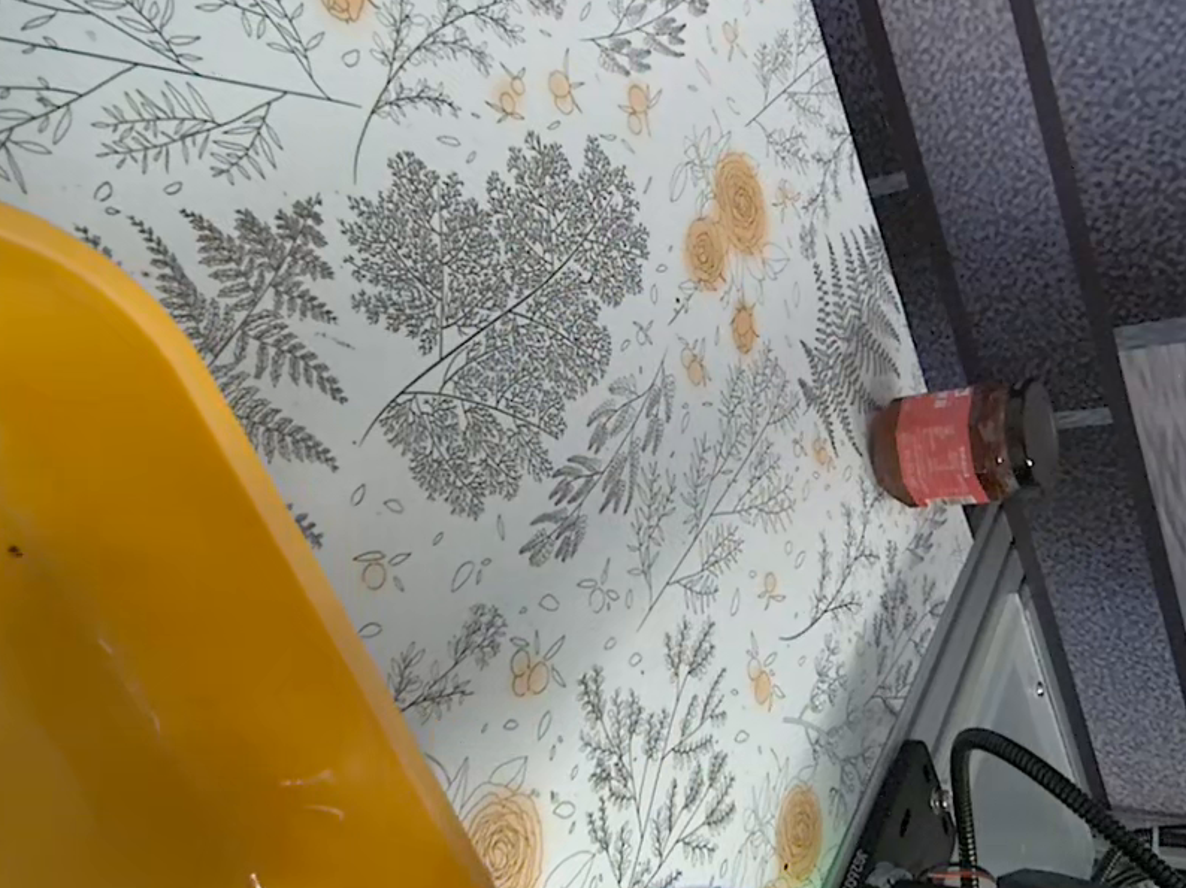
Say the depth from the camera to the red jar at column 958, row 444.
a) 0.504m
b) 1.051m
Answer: a
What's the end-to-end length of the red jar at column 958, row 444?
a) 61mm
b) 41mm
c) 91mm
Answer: c
